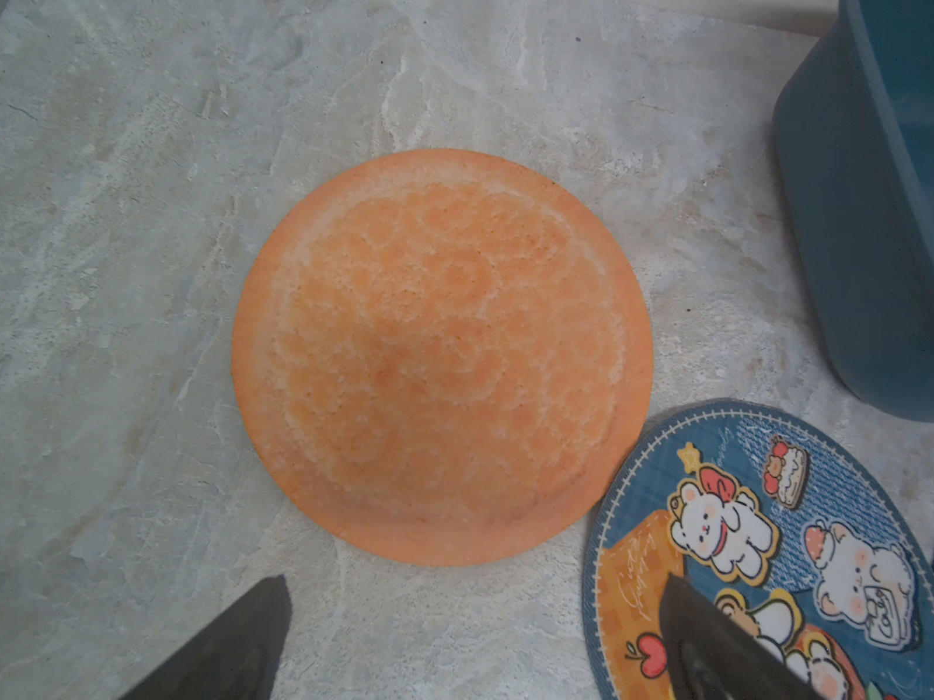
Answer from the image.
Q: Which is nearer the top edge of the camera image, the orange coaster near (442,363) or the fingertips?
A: the orange coaster near (442,363)
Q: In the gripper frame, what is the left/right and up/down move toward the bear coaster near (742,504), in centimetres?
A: right 13.0 cm / down 5.9 cm
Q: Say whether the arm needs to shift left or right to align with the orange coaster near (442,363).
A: left
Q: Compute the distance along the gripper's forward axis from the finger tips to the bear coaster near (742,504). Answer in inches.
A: ~3.2 in
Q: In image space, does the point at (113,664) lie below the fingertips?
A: yes
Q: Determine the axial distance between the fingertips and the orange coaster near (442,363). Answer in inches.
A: ~4.1 in
